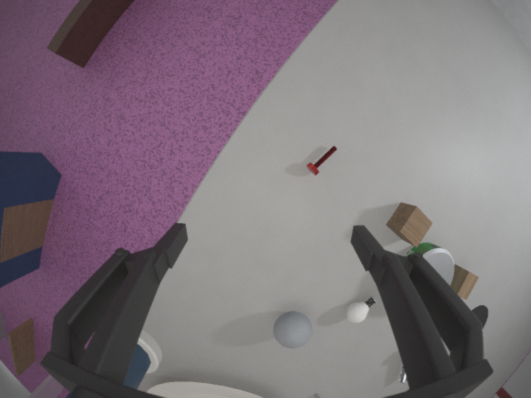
Prompt: So is the ball left of the fingers, or right of them?
Response: Right.

Prompt: How far is the bolt @ (320, 161) laterally from where the fingertips are?
Response: 5.2 cm to the right.

Prompt: Is the block @ (463, 282) positioned to the left or right of the gripper in this frame?
Response: Right.

Prompt: What's the horizontal offset of the bulb from the tool tip in this view?
Response: 10.7 cm to the right.

Prompt: Before grasping the block @ (409, 224), should you move the gripper right?
Response: Yes.

Prompt: Which way, and how far, should the hand shift sideways to be centered on the spot at pixel (447, 37)?
Response: 27.0 cm to the right.

